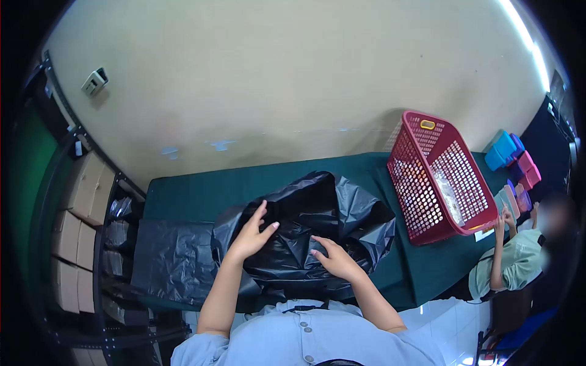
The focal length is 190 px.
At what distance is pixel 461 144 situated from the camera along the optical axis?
664mm

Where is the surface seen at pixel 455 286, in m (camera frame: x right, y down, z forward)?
(0.892, 0.565, 0.642)

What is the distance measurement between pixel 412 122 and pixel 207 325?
1.043m

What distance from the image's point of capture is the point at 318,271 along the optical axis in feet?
1.721

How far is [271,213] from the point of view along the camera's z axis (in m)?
0.687

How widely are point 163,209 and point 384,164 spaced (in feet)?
3.682

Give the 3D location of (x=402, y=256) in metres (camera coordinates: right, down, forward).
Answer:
(0.460, 0.308, 0.675)

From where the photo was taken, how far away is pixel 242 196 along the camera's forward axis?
80.7 centimetres

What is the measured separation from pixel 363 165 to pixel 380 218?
429mm

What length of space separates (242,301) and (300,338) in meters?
0.441

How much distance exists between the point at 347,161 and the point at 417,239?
19.95 inches

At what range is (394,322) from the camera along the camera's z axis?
0.325 m

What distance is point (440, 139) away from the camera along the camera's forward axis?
0.787 m

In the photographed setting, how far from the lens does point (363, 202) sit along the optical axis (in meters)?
0.539

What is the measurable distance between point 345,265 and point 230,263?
262 millimetres

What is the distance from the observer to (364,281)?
374 millimetres

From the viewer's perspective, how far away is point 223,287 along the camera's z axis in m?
0.332

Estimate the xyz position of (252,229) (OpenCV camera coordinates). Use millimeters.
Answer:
(-99, 99, 410)
